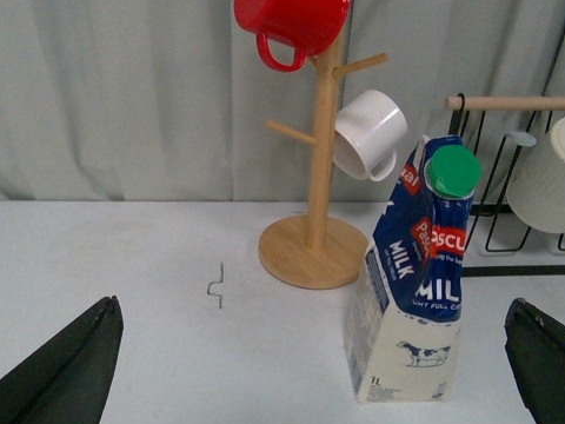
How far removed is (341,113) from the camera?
1.522 feet

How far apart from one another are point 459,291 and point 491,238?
12.07 inches

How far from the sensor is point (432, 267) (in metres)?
0.287

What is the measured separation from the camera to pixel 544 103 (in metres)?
0.493

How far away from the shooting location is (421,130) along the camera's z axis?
1.814ft

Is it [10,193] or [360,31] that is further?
[10,193]

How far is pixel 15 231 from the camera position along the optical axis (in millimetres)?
551

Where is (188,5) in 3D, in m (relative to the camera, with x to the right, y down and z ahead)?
(-0.091, -0.202, 0.450)

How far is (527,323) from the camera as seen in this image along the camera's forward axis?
0.095 meters

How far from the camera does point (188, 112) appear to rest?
1.704 ft

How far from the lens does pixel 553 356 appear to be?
0.286ft

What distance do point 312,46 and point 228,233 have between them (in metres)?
0.261

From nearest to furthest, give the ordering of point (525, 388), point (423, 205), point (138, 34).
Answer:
1. point (525, 388)
2. point (423, 205)
3. point (138, 34)

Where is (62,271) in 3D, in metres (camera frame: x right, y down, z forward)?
(-0.234, 0.063, 0.490)

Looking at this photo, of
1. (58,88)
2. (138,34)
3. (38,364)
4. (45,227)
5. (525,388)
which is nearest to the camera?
(38,364)

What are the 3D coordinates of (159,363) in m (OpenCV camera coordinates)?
(-0.104, 0.127, 0.394)

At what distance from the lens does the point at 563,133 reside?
427 mm

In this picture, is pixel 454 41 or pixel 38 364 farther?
pixel 454 41

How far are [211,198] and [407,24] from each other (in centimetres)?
30.8

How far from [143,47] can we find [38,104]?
0.453 ft

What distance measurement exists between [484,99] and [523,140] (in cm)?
6.8

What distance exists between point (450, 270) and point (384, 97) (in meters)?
0.230

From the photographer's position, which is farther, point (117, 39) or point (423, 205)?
point (117, 39)
